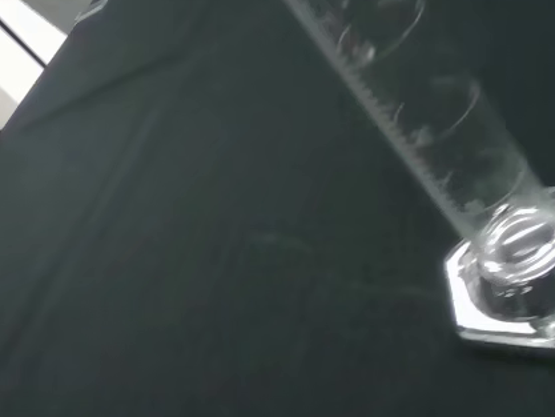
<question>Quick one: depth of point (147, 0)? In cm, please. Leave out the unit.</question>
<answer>71.3</answer>
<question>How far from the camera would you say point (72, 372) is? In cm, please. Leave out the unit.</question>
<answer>38.3</answer>
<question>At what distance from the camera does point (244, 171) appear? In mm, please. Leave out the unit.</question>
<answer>409</answer>
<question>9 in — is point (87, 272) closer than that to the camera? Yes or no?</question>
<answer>No.</answer>
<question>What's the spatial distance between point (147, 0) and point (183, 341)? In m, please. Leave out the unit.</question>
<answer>0.446</answer>
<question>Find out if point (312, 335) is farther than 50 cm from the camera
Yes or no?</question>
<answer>No.</answer>
